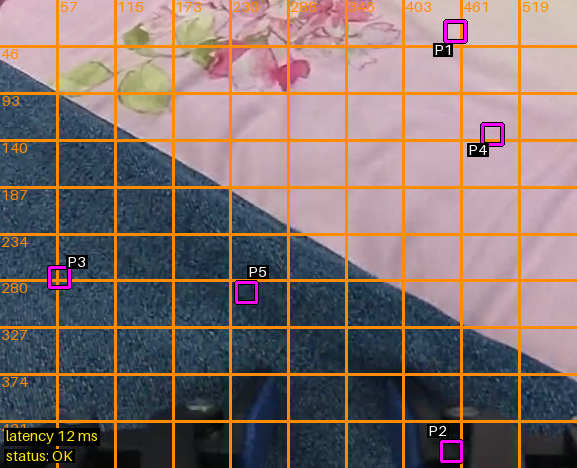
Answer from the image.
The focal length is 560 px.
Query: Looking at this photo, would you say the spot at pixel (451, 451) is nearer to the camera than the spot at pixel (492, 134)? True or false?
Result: true
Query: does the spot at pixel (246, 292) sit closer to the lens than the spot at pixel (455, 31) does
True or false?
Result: true
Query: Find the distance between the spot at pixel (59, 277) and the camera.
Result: 15.3 cm
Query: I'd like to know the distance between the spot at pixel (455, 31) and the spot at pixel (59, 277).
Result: 18.7 cm
